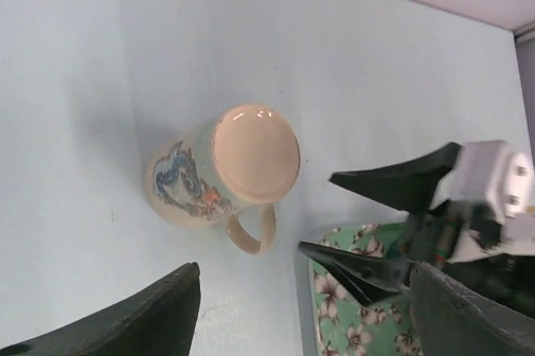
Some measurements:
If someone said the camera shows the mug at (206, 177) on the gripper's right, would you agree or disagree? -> disagree
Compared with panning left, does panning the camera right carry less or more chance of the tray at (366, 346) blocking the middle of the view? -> more
